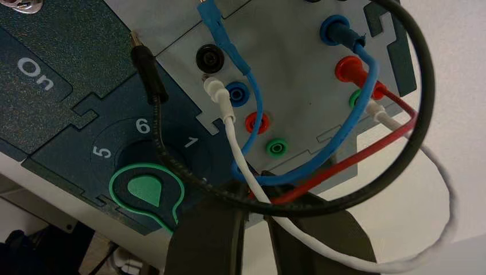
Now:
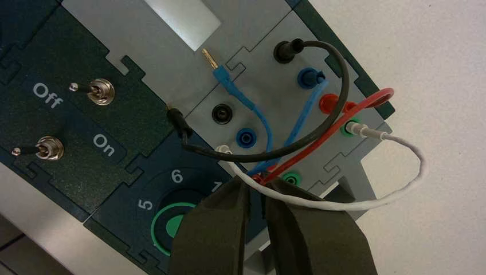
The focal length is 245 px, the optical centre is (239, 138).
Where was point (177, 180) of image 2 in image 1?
[143, 130]
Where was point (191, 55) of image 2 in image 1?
out of view
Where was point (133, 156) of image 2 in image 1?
[83, 94]
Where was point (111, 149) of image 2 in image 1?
[48, 81]
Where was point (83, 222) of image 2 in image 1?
[20, 162]
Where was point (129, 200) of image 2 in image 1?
[81, 145]
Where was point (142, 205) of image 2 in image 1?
[98, 153]
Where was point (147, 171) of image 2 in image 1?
[102, 115]
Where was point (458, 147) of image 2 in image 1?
[440, 117]
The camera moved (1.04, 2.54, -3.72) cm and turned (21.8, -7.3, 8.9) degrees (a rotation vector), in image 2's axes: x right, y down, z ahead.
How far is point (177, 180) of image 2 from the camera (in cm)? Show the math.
Match in image 1: (143, 130)
Lens distortion: small
Corrected for the turn = (143, 130) rotated by (-21.8, 7.3, -8.9) degrees = (180, 238)
Shift in y = 238 − 180 = 58 px
Pixels from centre = 238 − 138 = 100 px
Depth = (focal length × move down − pixels from centre × move ahead) ÷ shift = (245 × 2.54 − 100 × (-3.72)) ÷ 58 = (622.3 − (-372)) ÷ 58 = 994.3 ÷ 58 = 17.1 cm
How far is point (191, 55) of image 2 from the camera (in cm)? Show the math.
Match in image 1: out of view, so can't triangulate
Estimated depth ≈ 15.3 cm
